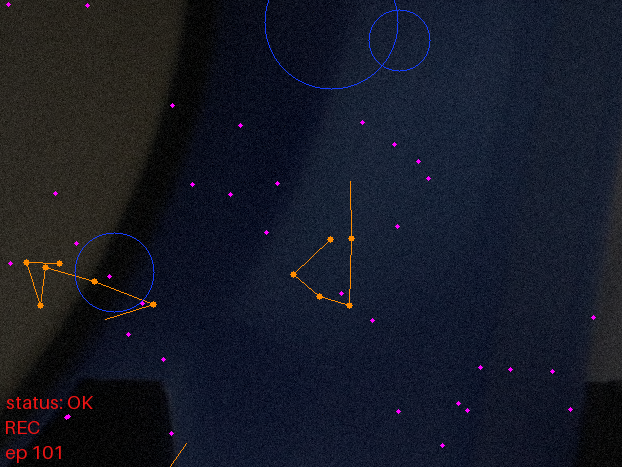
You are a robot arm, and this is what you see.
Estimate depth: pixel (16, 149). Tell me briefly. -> Roughly 0.148 m.
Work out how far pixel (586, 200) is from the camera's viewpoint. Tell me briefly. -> 0.112 m from the camera.
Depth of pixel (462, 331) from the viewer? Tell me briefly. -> The camera is 0.159 m from pixel (462, 331).
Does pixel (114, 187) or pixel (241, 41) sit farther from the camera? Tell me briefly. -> Probably pixel (241, 41).
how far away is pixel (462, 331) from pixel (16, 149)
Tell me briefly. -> Approximately 0.093 m.
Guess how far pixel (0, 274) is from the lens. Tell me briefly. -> It's roughly 0.128 m from the lens.
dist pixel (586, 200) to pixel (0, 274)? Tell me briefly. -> approx 0.091 m
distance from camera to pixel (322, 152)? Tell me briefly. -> Pixel (322, 152) sits about 0.178 m away.
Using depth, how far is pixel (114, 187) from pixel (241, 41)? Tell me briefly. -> 0.077 m
